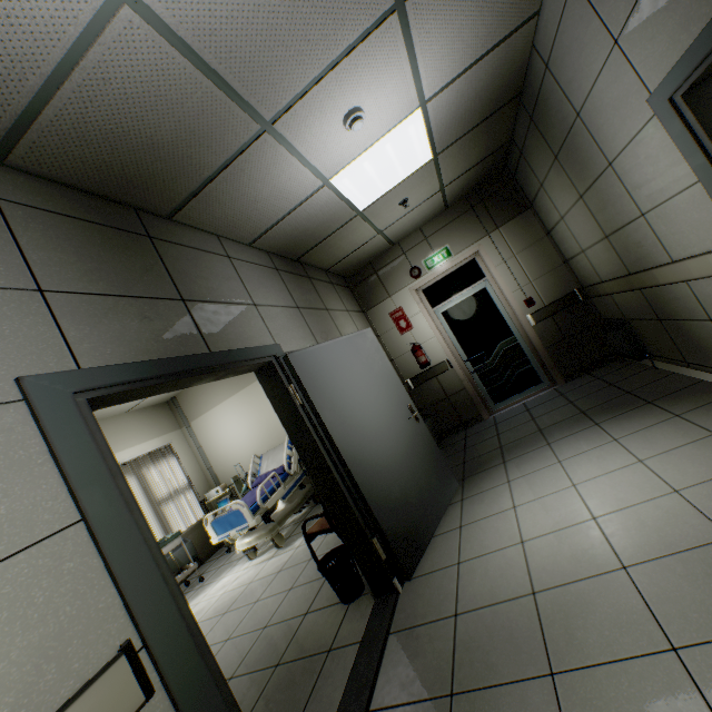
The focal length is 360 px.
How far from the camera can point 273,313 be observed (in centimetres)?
331

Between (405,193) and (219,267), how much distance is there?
2557 mm

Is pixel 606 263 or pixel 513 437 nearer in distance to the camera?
pixel 606 263

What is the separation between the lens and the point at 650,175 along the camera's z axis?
2516mm

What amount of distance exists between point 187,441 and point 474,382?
622 centimetres

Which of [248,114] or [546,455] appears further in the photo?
[546,455]

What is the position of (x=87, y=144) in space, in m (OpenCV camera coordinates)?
(-1.36, -1.08, 1.81)

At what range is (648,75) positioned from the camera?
207cm

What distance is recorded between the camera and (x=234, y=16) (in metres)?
1.62

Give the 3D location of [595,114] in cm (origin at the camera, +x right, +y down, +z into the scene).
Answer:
(182, -184, 270)

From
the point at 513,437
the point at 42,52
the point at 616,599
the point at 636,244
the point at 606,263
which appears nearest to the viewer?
the point at 42,52

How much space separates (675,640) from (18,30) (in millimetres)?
3482

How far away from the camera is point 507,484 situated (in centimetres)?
345

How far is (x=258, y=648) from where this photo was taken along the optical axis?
121 inches

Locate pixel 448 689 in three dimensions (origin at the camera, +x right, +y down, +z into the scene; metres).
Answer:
(0.47, 1.68, 1.79)

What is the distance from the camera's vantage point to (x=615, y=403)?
3.87 meters

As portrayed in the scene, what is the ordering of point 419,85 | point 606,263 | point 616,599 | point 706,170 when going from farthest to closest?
point 606,263, point 419,85, point 706,170, point 616,599

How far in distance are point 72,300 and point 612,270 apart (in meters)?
4.77

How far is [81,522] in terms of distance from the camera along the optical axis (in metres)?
1.27

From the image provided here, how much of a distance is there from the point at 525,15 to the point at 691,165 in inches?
63.8

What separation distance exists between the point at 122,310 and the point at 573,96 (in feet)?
11.9

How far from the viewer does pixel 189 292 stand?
2.43 m

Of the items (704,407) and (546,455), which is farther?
(546,455)
